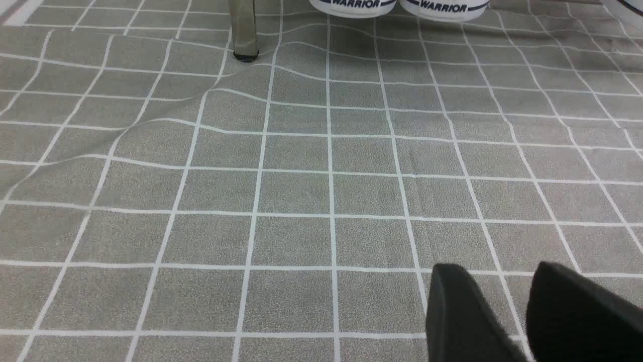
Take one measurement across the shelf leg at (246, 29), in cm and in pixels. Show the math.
Actual size ≈ 2.1 cm
Endpoints: (232, 31), (257, 29)
Apparent size = √((257 - 232)² + (31 - 29)²) = 25 px
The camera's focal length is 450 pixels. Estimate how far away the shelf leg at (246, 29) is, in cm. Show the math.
Depth = focal length × actual size / apparent size = 450 × 2.1 / 25 = 37.8 cm
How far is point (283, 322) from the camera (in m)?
0.231
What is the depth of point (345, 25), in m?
0.468
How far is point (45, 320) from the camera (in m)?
0.223
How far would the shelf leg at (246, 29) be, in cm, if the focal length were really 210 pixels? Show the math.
Depth = focal length × actual size / apparent size = 210 × 2.1 / 25 = 17.6 cm
